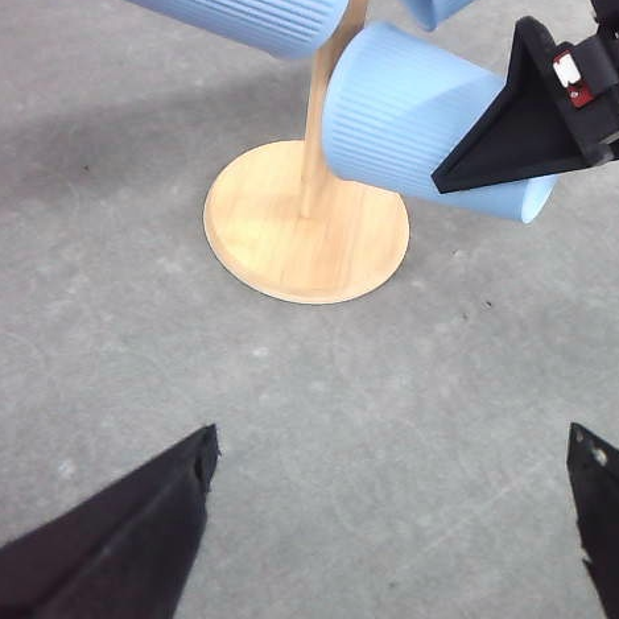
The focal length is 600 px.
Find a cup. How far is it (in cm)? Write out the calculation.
Location: (403, 103)
Opposite edges: (425, 196), (463, 59)
Apparent span = sqrt((463 - 425)**2 + (196 - 59)**2) = 142 px
Actual span ~ 6.9 cm
Distance from the camera = focal length * actual span / apparent span = 600 * 6.9 / 142 = 29.2 cm
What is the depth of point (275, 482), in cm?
35.0
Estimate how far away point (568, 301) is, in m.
0.47
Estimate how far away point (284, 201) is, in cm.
45.3
